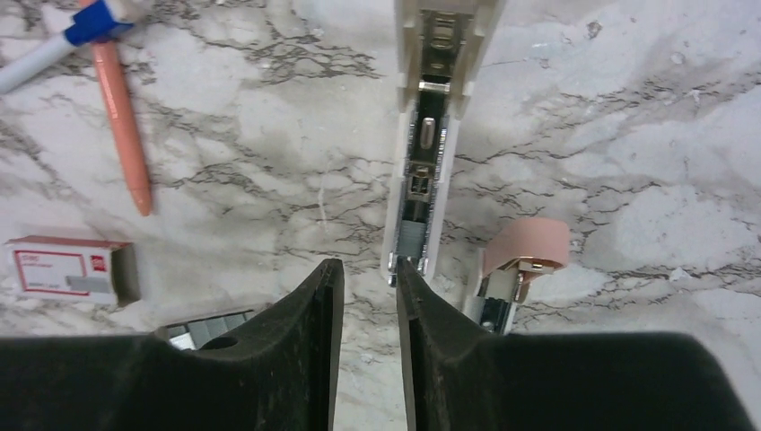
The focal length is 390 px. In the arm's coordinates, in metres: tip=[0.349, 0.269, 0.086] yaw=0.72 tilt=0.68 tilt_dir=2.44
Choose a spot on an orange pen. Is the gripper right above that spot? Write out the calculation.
Orange pen: pixel (115, 92)
Going straight down, the gripper lands at: (386, 232)
Offset right in the image ≈ -0.144 m
Offset up in the image ≈ 0.074 m
Image right, in the arm's axes = (cos(yaw), sin(yaw)) = (cos(0.72), sin(0.72)) = (0.752, 0.659)
Image up, in the arm's axes = (-sin(yaw), cos(yaw)) = (-0.659, 0.752)
Move = offset right * image right + offset up * image up = -0.144 * (0.752, 0.659) + 0.074 * (-0.659, 0.752) = (-0.157, -0.039) m
New position = tip + move = (0.349, 0.269) + (-0.157, -0.039) = (0.192, 0.230) m
Length of the move = sqrt((-0.157)^2 + (-0.039)^2) = 0.162 m
Lined up (within 0.02 m)? 0.162 >= 0.02, so no
